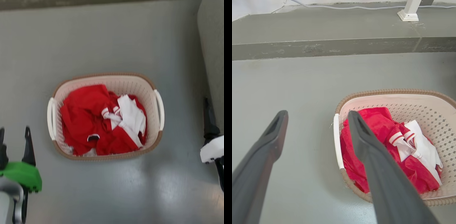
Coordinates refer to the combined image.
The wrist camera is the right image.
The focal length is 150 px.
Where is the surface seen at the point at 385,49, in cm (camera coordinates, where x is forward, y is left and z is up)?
(66.0, -16.7, 25.7)

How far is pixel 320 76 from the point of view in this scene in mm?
572

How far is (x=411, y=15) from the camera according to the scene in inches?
27.31

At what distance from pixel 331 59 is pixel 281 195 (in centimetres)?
51.3

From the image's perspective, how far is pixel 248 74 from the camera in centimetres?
53.7

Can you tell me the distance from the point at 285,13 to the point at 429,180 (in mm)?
817

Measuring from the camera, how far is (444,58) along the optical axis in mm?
702

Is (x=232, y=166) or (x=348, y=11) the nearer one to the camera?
(x=232, y=166)

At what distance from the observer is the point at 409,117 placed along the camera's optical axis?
440mm

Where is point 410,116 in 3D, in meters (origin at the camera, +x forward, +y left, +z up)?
(0.438, -0.169, -0.011)

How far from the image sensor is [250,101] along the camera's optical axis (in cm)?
47.7

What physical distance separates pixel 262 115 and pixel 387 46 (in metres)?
0.553

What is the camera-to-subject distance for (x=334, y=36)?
0.592m

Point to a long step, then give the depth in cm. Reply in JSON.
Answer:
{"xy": [315, 47], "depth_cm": 59.0}

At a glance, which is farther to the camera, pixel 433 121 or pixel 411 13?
pixel 411 13

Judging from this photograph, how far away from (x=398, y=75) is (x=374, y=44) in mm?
153

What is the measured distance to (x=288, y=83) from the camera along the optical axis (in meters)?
0.536
